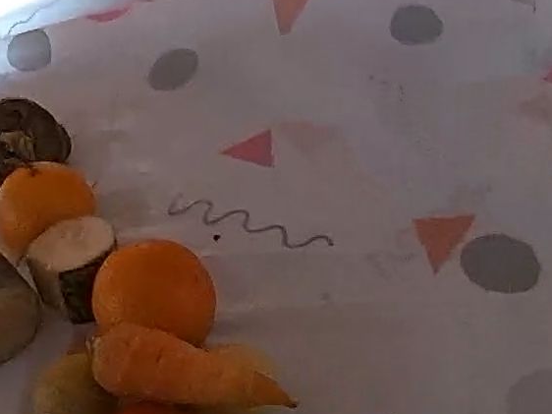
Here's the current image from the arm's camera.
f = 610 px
Which way must the yellowish fruit at <67, 393> move to reach the carrot, left or right?
A: left
B: right
B
The gripper's maximum opening is 3.3 cm. Is the carrot too wide to go between the fingers?
A: No
B: Yes
A
